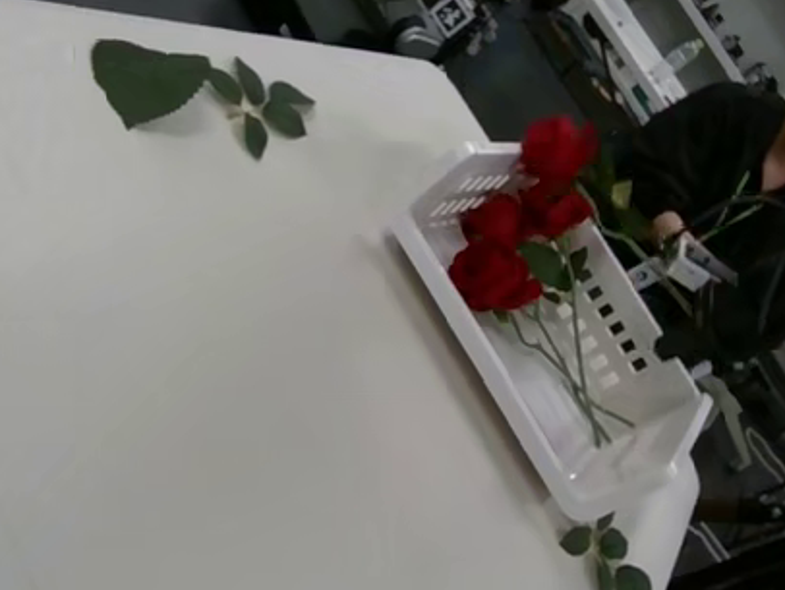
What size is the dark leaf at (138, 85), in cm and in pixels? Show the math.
True size ≈ 6.9 cm
Endpoints: (96, 78), (191, 96)
Size in the image = sqrt((191 - 96)^2 + (96 - 78)^2) = 97 px
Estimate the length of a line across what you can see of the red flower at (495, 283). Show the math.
True size ≈ 8.0 cm
Endpoints: (469, 243), (512, 308)
Size in the image = sqrt((512 - 469)^2 + (308 - 243)^2) = 78 px
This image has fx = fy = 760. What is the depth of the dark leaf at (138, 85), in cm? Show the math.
Distance = focal length * true size / size in the image = 760 * 6.9 / 97 = 54.1 cm
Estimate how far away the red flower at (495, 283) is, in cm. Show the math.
Distance = focal length * true size / size in the image = 760 * 8.0 / 78 = 77.9 cm
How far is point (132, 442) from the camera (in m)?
0.43
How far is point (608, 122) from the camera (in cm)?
488.0
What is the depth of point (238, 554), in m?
0.44
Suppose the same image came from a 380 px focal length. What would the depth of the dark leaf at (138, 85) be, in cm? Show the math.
Distance = focal length * true size / size in the image = 380 * 6.9 / 97 = 27.0 cm
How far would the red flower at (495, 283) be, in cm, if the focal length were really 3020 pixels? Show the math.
Distance = focal length * true size / size in the image = 3020 * 8.0 / 78 = 309.7 cm
